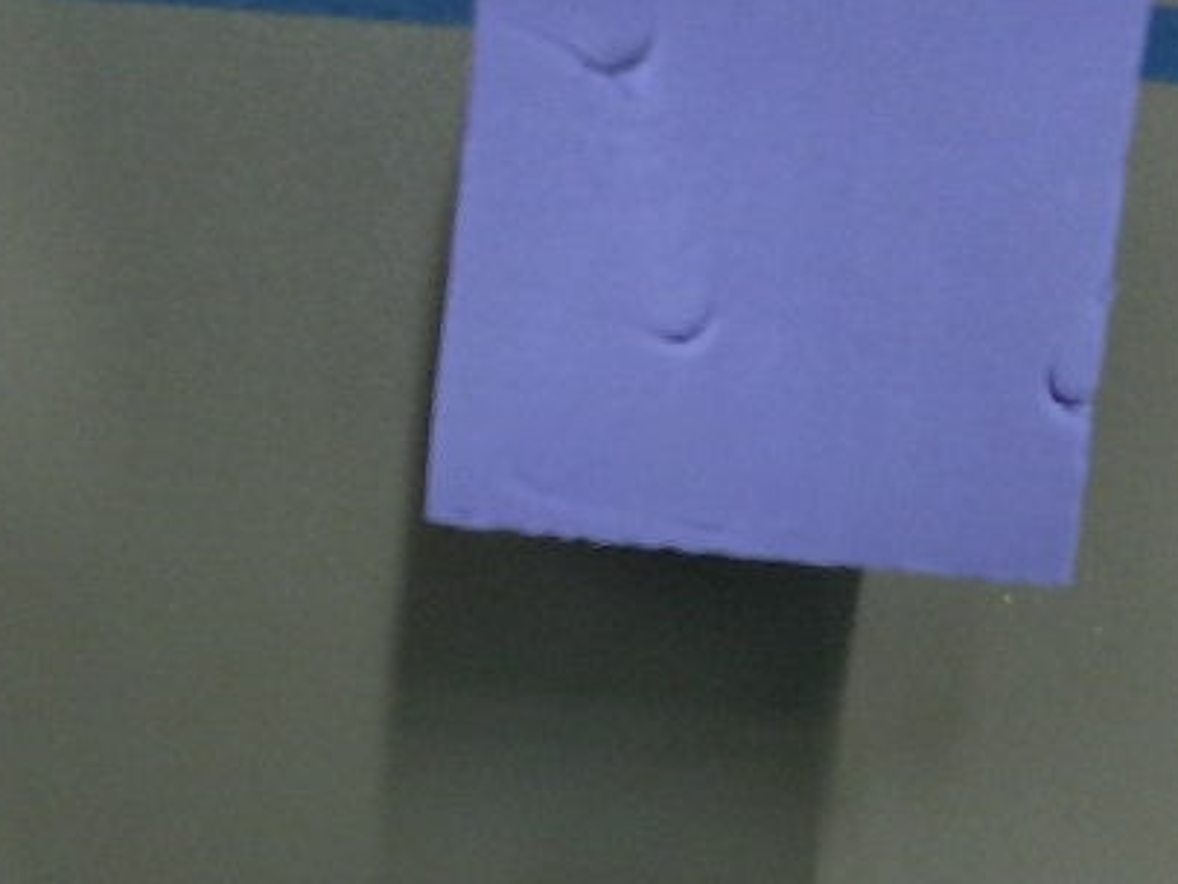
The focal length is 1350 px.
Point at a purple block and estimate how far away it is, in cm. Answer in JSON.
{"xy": [782, 287], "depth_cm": 11.9}
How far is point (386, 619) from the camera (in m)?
0.180
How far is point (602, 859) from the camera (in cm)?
18.5
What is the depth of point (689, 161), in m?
0.117
